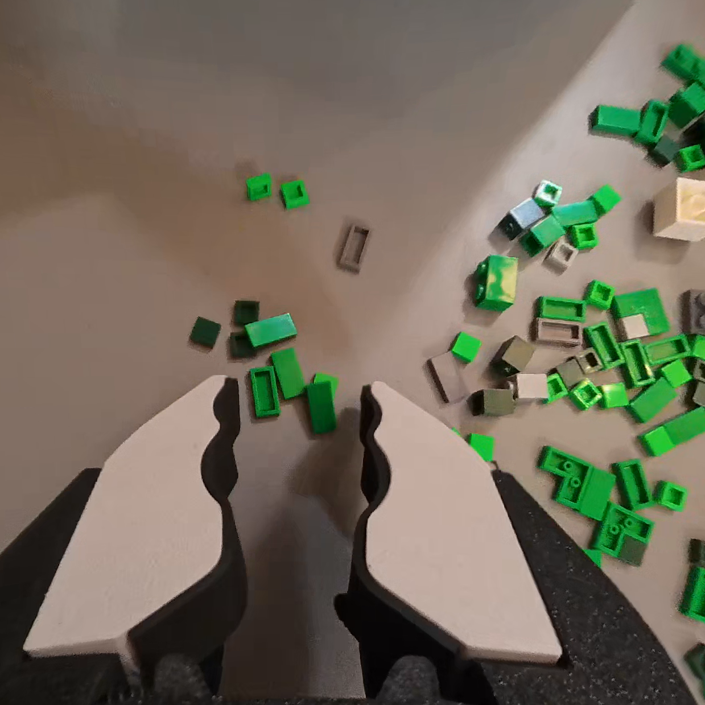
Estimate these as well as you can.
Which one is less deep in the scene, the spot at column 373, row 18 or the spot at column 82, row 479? The spot at column 82, row 479.
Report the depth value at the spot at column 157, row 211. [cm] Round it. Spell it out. Sixteen centimetres.
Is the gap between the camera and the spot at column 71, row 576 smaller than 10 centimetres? Yes.
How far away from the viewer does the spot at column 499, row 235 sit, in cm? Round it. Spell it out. Eighteen centimetres.
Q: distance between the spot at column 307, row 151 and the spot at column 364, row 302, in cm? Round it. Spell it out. Six centimetres.
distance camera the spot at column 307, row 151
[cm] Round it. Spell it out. Seventeen centimetres.
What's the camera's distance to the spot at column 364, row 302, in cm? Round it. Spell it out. Sixteen centimetres.
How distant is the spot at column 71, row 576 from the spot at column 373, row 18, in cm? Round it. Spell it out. Twenty-one centimetres.
